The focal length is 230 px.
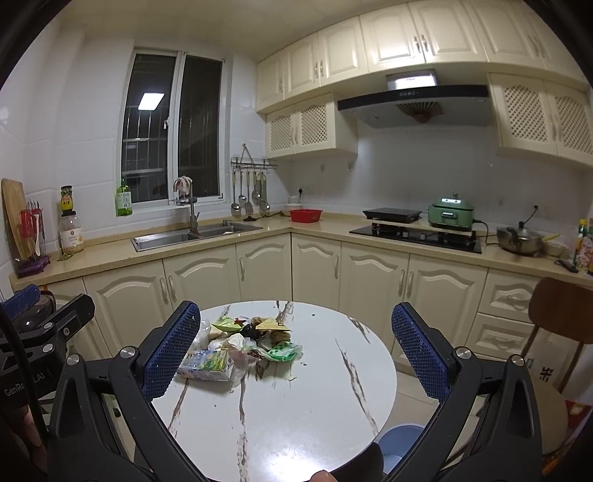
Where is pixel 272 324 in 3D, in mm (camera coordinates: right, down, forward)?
(-48, 186, 476)

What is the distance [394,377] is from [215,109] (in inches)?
81.81

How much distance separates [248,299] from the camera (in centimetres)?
137.4

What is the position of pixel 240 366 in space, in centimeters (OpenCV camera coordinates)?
(-10.6, 25.2, 39.5)

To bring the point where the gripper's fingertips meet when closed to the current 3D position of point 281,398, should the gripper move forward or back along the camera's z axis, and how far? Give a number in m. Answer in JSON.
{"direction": "forward", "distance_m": 0.206}

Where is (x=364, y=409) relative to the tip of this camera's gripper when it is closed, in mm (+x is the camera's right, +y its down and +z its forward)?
(118, 251, 167)

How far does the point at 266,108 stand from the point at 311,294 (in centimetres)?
158.9

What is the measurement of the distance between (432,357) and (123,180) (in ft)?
5.839

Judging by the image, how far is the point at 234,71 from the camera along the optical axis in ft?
5.298

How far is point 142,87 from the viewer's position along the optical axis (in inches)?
45.71

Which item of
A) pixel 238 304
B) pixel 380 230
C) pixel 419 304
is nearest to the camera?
pixel 238 304

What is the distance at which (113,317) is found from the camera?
31.07 inches

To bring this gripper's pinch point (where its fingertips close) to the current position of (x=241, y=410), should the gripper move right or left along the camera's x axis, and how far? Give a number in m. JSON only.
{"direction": "left", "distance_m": 0.090}

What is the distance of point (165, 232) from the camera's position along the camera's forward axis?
1.389 metres

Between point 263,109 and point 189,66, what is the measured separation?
31.67 inches

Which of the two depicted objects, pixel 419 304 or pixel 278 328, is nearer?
pixel 278 328

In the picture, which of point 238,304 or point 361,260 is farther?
point 361,260

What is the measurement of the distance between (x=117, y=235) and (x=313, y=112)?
1.658 meters

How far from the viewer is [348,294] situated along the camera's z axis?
130.2 cm

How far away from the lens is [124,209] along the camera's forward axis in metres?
1.217

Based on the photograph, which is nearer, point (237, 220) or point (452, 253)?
point (452, 253)

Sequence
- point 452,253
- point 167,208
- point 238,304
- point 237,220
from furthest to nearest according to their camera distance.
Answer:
point 237,220
point 167,208
point 452,253
point 238,304

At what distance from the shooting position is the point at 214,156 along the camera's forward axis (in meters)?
1.744

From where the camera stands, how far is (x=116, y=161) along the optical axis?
1.159m

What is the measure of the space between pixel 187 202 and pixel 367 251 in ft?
3.926

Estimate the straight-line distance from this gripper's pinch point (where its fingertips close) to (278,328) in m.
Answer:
0.370

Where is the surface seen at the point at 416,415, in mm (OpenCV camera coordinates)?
(623, 902, 788)
